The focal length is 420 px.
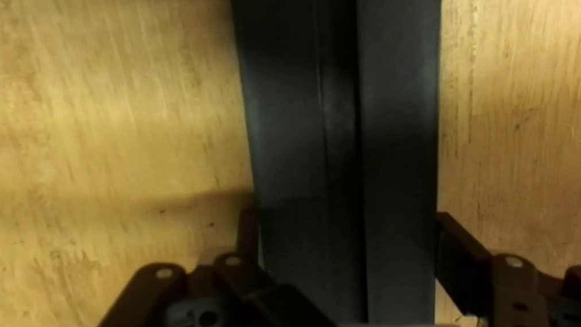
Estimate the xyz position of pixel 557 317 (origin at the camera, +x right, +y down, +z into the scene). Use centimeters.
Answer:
(7.3, 4.2, 11.8)

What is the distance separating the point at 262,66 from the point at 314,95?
19mm

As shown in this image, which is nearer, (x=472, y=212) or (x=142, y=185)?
(x=142, y=185)

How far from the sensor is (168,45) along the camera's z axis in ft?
0.472

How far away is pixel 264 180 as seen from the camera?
0.148 metres

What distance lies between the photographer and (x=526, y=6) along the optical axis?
155 millimetres

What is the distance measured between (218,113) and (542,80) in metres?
0.123

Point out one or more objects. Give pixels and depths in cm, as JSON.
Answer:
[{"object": "flat matte-black grooved bar", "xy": [398, 110], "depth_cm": 14.1}]

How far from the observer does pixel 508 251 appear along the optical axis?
0.189 m

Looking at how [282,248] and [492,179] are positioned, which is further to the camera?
[492,179]

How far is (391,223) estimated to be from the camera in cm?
15.4

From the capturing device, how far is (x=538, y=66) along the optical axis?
0.536 feet

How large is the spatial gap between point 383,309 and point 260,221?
2.42 inches

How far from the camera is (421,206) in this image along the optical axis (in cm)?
15.2

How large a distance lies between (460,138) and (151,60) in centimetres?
12.0

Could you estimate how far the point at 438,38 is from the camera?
0.135 m

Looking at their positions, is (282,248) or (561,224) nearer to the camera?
(282,248)

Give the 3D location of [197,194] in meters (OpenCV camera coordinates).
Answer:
(-0.037, 0.012, 0.163)
